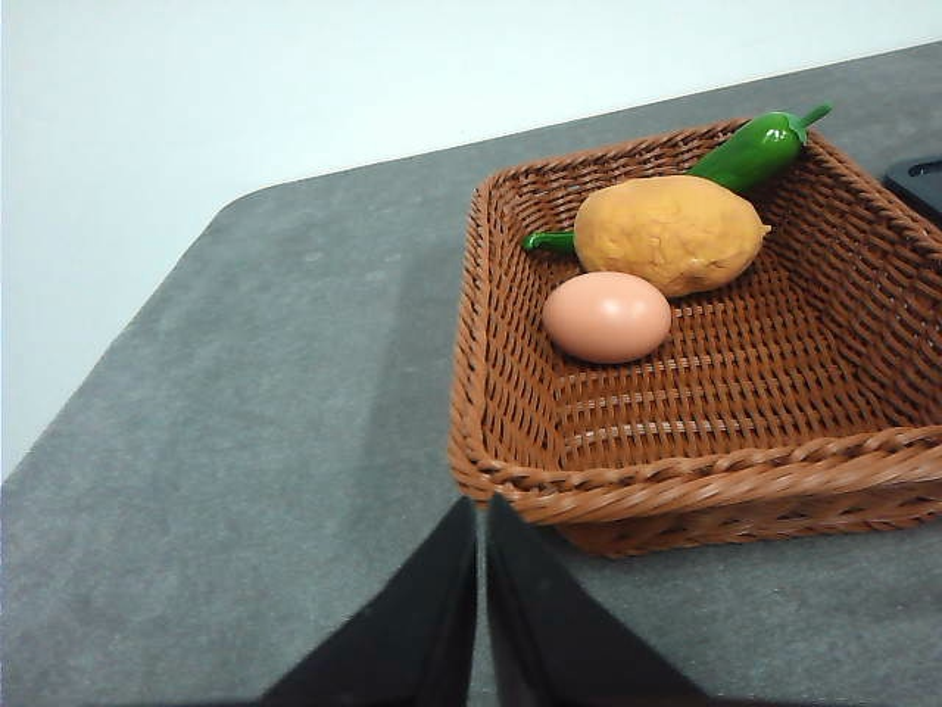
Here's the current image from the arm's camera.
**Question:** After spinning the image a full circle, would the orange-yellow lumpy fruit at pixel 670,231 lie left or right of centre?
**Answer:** Right

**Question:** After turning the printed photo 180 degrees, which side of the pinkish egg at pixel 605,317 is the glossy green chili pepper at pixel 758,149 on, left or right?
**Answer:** Left

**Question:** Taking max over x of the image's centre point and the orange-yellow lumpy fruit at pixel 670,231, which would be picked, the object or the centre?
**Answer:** The object

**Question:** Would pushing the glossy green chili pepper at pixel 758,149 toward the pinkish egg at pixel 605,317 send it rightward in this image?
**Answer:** No

